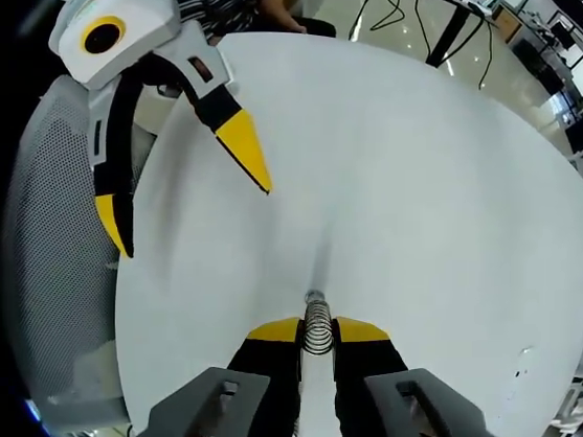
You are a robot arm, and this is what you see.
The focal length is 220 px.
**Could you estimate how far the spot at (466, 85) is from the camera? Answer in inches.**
About 9.5 inches

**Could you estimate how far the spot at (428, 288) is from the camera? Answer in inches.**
About 7.1 inches

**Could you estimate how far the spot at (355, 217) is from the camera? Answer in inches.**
About 7.8 inches

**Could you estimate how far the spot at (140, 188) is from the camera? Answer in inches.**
About 8.6 inches

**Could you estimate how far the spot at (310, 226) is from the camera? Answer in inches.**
About 7.8 inches

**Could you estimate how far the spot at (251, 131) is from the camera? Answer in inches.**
About 4.9 inches

